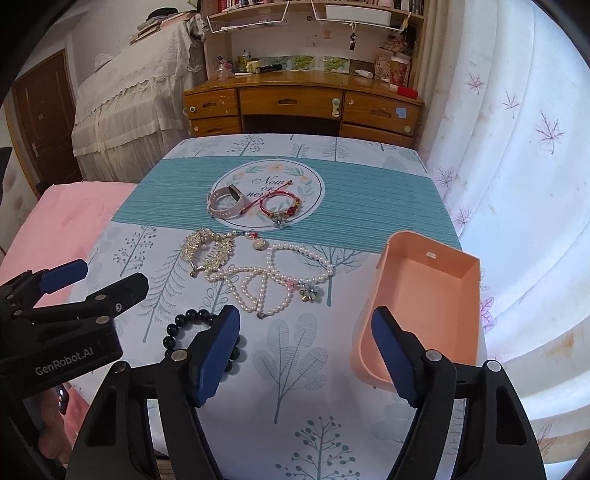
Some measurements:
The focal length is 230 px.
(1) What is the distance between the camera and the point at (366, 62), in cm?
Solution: Close to 97.7 centimetres.
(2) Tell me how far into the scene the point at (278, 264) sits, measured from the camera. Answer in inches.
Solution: Close to 11.2 inches.
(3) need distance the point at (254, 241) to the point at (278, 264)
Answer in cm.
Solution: Approximately 5.3 centimetres.
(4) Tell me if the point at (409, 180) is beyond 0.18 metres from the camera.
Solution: yes
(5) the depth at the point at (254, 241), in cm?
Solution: Approximately 30.8 centimetres.
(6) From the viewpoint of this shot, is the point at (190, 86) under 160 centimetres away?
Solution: yes
